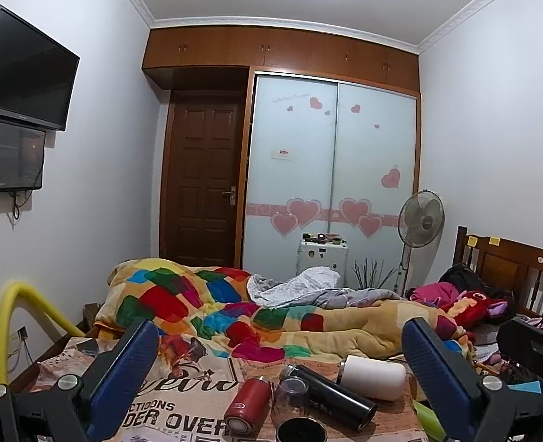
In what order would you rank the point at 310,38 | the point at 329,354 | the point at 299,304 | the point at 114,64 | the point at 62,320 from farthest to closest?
the point at 310,38 → the point at 114,64 → the point at 62,320 → the point at 299,304 → the point at 329,354

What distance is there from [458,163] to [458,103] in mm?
470

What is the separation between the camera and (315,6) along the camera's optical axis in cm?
189.4

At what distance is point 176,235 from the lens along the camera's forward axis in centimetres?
302.5

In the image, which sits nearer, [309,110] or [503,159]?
[503,159]

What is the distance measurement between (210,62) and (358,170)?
159.9 centimetres

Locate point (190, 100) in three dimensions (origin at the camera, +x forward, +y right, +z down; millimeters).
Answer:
(2911, -887, -1321)

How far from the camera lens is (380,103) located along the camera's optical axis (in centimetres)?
234.5

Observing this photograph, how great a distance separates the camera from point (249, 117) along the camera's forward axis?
92.02 inches

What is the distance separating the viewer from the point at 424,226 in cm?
189.0

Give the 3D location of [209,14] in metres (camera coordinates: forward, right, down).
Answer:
(2.116, -0.573, -1.864)

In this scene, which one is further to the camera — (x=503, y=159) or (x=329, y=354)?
(x=503, y=159)

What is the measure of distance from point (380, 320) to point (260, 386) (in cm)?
56.7

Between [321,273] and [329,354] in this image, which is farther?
[321,273]

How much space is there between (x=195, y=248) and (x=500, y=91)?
3.025 m

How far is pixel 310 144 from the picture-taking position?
238.7 cm

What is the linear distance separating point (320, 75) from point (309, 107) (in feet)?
1.032

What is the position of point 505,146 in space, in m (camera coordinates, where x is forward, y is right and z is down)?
(1.239, 1.337, -0.452)

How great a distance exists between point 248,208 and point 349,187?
2.864ft

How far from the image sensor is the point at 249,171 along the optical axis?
7.890 feet

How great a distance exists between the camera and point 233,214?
9.843 feet

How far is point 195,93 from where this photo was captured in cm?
290.4

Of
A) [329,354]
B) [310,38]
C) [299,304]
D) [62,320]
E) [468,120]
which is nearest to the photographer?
[329,354]
